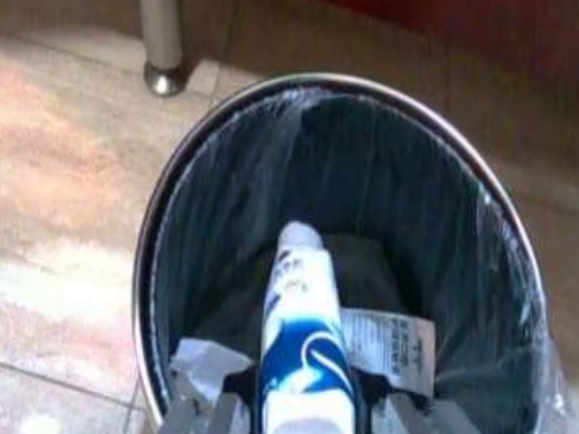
the surface at (65, 303) to the trash bin @ (487, 227) depth separation ... 199mm.
3D distance between the surface at (468, 255) and the trash bin @ (487, 227) ... 28mm.
nearer of the surface at (397, 290) and the surface at (471, 80) ... The surface at (397, 290).
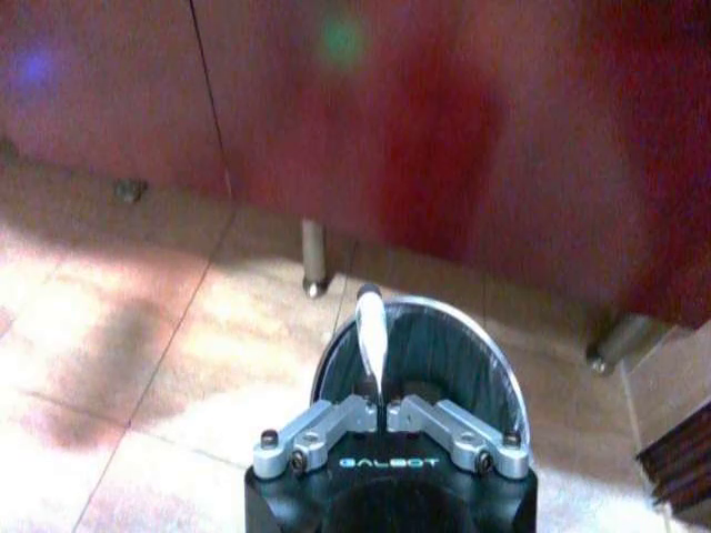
the surface at (79, 160) to the dark round trash bin @ (444, 343) depth separation ... 172mm.
3D distance between the surface at (347, 268) and the dark round trash bin @ (444, 343) ... 377mm.
nearer of the surface at (163, 164) and the surface at (54, 183) ... The surface at (163, 164).
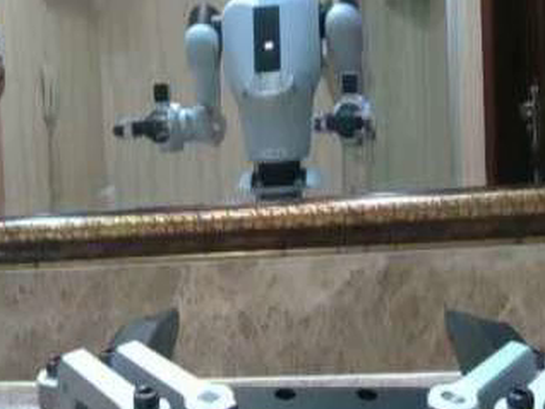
3D distance between the surface at (417, 55) and the surface at (506, 216) ... 1557mm.
nearer of the surface at (347, 368) and the surface at (417, 55) ... The surface at (347, 368).
